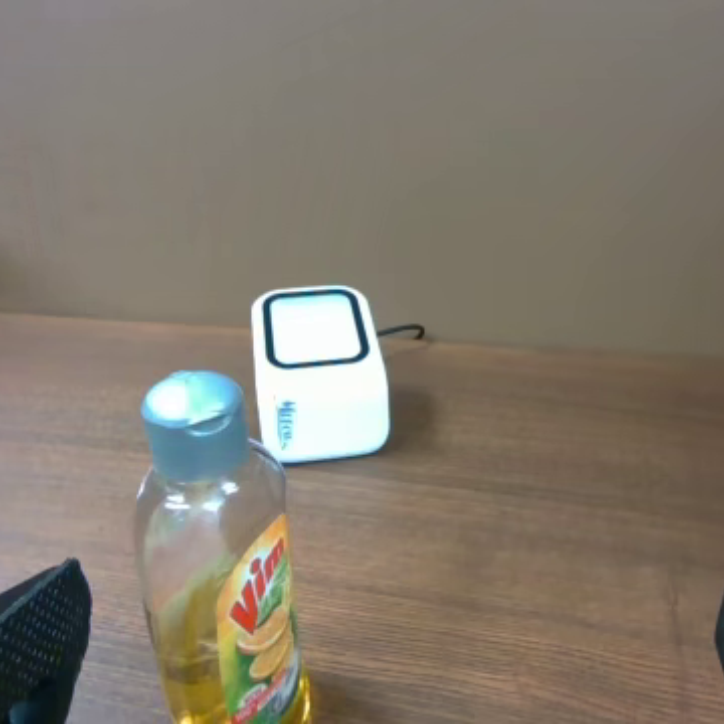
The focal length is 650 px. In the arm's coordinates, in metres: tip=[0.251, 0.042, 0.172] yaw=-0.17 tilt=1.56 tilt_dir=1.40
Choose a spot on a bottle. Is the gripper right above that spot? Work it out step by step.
Bottle: pixel (212, 531)
Going straight down, the gripper lands: below the image
Gap right in the image ~ -0.062 m
Gap up in the image ~ 0.093 m
Image right, in the arm's axes = (cos(yaw), sin(yaw)) = (cos(-0.17), sin(-0.17)) = (0.986, -0.169)
Image up, in the arm's axes = (-sin(yaw), cos(yaw)) = (0.169, 0.986)
Move = gap right * image right + gap up * image up = -0.062 * (0.986, -0.169) + 0.093 * (0.169, 0.986) = (-0.045, 0.102) m
Target = tip + move = (0.251, 0.042) + (-0.045, 0.102) = (0.206, 0.144) m
Distance to move = sqrt((-0.045)**2 + 0.102**2) = 0.111 m
Lined up (within 0.02 m)? 0.111 >= 0.02, so no
